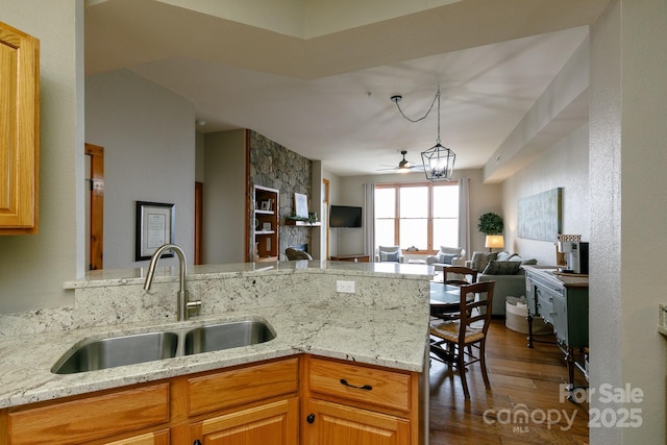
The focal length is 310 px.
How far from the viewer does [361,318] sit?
1612mm

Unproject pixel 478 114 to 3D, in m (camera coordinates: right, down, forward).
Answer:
(1.92, -1.43, 4.14)

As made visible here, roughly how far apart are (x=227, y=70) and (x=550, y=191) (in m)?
4.52

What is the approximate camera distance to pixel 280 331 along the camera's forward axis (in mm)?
1394

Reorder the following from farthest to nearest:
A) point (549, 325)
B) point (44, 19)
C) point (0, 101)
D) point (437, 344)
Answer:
point (549, 325) → point (437, 344) → point (44, 19) → point (0, 101)

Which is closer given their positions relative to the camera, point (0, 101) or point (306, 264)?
point (0, 101)

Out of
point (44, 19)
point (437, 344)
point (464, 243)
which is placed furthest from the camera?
point (464, 243)

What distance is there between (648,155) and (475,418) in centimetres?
194

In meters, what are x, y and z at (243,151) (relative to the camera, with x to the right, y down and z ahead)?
(-1.40, -1.10, 4.88)

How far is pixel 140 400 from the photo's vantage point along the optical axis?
1014 millimetres

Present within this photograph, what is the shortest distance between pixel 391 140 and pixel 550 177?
2465 mm

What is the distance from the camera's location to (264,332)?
5.17ft

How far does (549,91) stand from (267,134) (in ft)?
12.9

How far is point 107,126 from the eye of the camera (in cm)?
281

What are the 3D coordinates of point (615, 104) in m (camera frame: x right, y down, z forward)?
(1.27, -0.53, 1.41)

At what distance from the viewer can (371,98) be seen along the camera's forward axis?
3646 mm

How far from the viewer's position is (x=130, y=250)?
9.95ft

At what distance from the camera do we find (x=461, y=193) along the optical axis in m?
8.34

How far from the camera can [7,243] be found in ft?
4.39

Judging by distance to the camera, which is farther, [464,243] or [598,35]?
[464,243]

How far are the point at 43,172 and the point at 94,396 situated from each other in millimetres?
1007

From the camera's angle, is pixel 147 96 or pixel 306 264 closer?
pixel 306 264

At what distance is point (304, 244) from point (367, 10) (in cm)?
574
